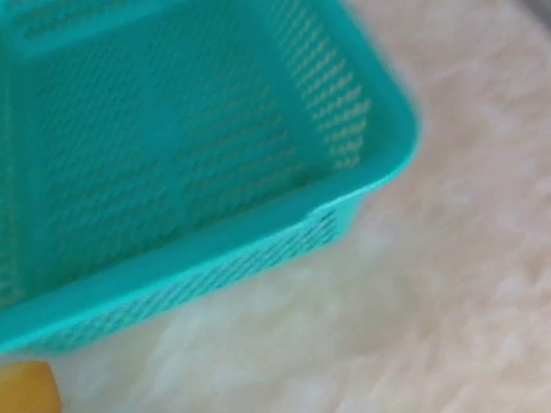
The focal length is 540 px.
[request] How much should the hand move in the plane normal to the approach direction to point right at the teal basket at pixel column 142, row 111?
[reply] Move the gripper 13 cm left and 5 cm down.
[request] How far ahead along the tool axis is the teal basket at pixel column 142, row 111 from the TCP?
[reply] 31 cm forward.
